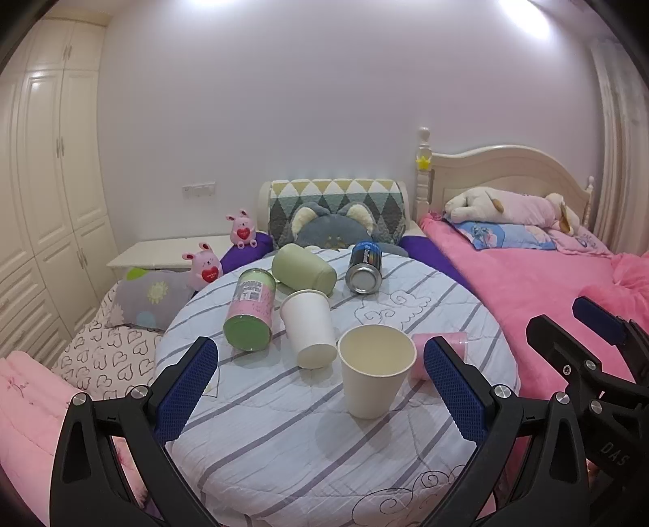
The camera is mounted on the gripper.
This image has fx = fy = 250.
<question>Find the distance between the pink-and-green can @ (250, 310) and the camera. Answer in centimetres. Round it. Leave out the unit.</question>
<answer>31</answer>
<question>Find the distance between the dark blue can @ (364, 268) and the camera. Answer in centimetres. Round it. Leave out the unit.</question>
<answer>42</answer>
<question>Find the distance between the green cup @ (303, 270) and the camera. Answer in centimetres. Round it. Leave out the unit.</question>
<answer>43</answer>
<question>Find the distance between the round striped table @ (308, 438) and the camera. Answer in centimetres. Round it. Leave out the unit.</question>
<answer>21</answer>
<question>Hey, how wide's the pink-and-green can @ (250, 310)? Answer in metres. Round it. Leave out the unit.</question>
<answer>0.06</answer>
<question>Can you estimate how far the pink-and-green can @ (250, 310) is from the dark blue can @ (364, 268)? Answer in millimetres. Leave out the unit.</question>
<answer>207</answer>
